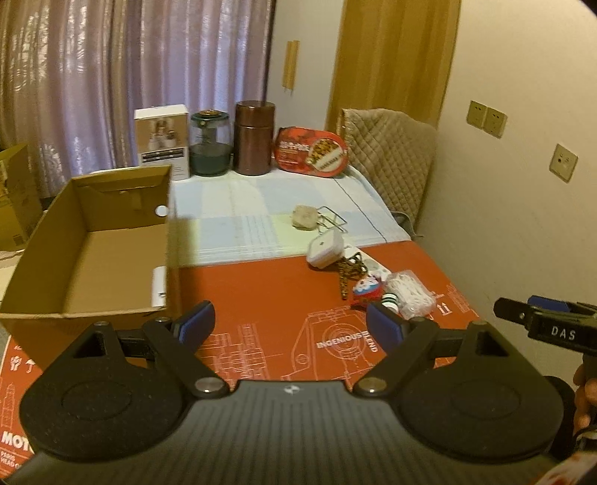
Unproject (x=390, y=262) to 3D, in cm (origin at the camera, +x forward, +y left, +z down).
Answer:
(51.3, -19.0, 4.9)

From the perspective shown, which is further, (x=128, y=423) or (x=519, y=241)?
(x=519, y=241)

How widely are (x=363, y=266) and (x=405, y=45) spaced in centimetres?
79.0

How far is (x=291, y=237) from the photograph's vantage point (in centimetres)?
54.2

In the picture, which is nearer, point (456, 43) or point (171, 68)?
point (456, 43)

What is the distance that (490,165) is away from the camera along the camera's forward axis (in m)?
0.767

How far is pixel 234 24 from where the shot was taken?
1.147 meters

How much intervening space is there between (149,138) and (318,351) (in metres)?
0.584

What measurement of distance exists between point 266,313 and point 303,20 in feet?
3.549

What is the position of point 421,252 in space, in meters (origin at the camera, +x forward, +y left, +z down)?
(0.553, -0.278, 0.033)

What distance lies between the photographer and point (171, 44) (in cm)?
112.2

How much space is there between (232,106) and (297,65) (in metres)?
0.599

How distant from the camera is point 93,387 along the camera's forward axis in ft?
0.158

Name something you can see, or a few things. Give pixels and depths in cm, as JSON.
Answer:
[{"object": "open brown cardboard box", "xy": [93, 243], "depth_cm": 44.6}]

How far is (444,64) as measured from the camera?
80.2cm

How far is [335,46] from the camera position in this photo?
2.306ft

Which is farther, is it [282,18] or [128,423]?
[282,18]

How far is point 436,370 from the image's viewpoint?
60 mm
